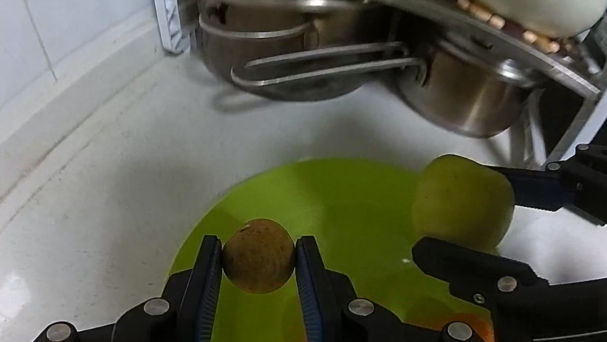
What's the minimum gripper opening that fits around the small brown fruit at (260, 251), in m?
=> 0.027 m
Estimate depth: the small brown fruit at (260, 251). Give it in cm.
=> 11.1 cm
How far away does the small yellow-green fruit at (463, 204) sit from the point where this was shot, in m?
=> 0.111 m
